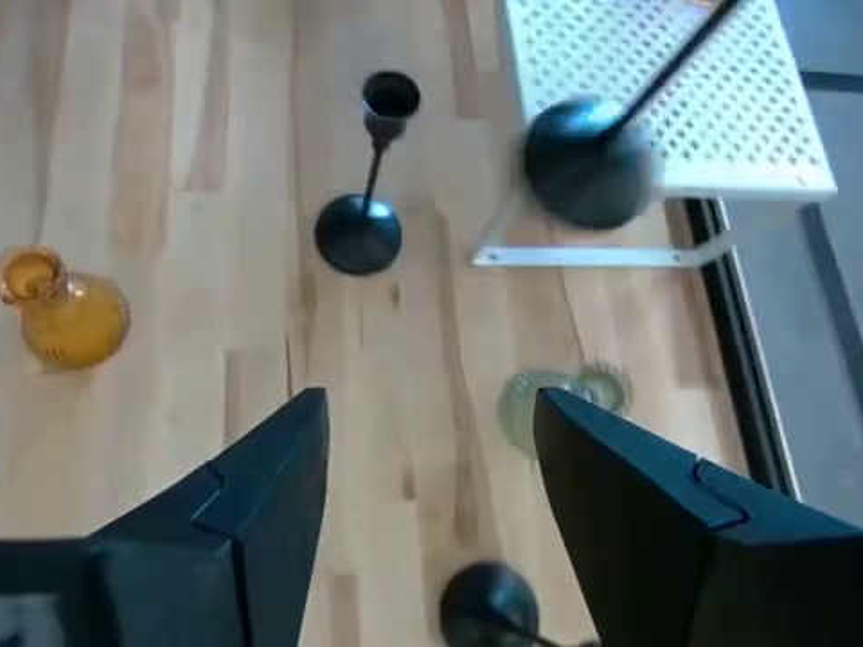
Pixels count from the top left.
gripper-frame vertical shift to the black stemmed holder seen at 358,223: 3.3 cm down
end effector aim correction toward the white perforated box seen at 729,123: 21.7 cm to the right, 4.3 cm up
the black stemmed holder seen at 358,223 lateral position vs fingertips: 3.4 cm to the left
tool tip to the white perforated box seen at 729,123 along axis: 31.4 cm
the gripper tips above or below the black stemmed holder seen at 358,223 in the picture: below
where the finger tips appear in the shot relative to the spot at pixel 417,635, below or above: above
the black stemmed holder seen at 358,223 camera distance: 44.9 cm
